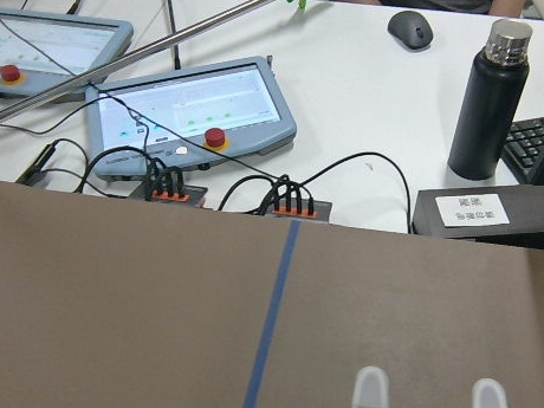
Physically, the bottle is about 22.5 cm in length.
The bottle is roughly 6.7 cm across.
